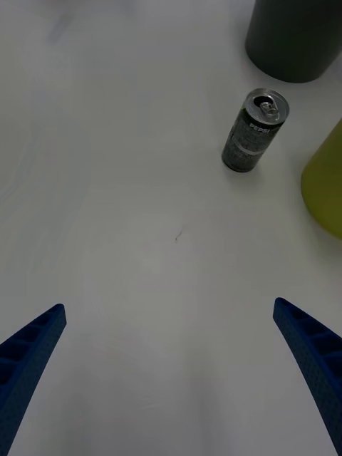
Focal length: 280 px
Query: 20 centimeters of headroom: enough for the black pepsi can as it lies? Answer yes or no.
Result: Yes
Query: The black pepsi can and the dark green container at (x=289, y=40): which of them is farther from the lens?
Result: The dark green container
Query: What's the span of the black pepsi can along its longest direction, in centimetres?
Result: 10.7 centimeters
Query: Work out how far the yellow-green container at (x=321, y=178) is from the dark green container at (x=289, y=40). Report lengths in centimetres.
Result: 23.2 centimeters
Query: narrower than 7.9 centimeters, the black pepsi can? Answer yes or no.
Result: Yes
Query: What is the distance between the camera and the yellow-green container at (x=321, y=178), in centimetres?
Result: 35.1 centimeters
